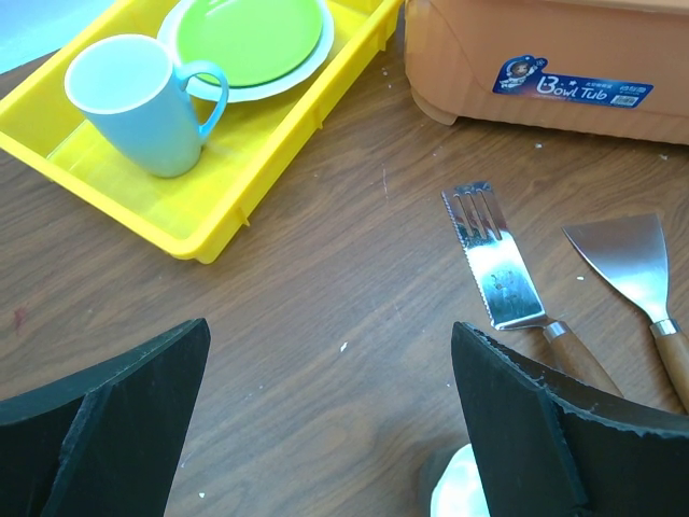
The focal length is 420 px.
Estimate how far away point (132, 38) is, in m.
0.335
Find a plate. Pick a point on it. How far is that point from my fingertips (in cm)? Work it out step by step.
Where the fingertips would meet: pixel (328, 331), depth ≈ 14.8 cm
Plate: pixel (256, 40), depth ≈ 42.2 cm
Ahead = object depth - fingertip depth = 42.2 - 14.8 = 27.4 cm
Right of the fingertips ≈ -8.8 cm
Down from the fingertips ≈ -24.9 cm
Total distance = √(ahead² + right² + down²) = √(27.4² + (-8.8)² + (-24.9)²) = 38.1 cm
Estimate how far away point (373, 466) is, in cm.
31.1
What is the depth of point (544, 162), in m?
0.407
